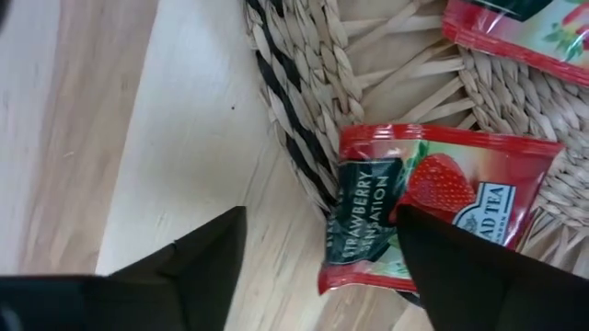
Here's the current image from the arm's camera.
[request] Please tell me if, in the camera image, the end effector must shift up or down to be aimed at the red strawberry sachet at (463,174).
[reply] up
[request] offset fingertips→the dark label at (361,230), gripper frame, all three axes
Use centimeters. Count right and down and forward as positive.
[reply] (1.3, 0.2, -0.4)
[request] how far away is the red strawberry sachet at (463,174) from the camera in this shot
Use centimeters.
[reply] 10.2
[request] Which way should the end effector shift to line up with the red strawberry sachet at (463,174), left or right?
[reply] right
